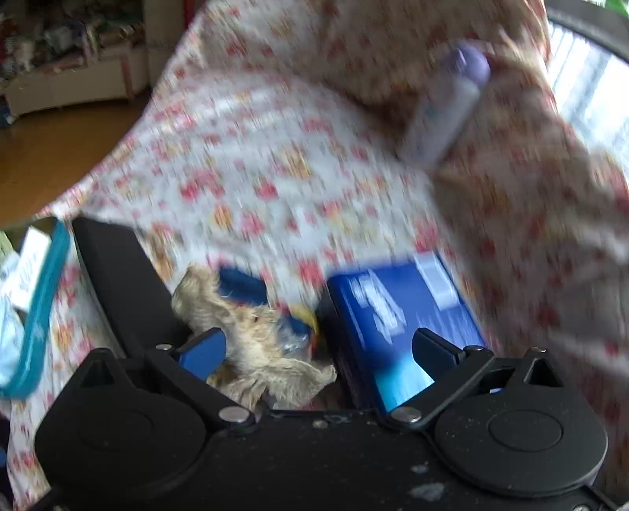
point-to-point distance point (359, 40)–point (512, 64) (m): 0.36
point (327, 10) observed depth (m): 0.49
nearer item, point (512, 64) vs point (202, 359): point (202, 359)
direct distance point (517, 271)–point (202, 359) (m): 0.28
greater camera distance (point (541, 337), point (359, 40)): point (359, 40)
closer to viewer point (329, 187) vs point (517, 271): point (517, 271)
